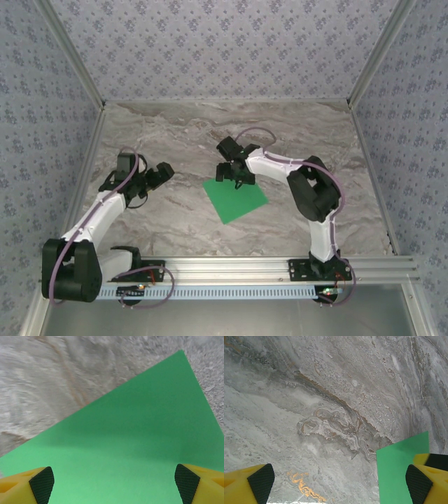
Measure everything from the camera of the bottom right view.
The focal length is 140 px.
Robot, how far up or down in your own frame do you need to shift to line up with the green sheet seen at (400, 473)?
Down 14.8 centimeters
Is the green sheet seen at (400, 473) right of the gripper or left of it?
Right
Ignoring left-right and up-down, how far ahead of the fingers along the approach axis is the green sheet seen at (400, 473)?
13.9 centimeters
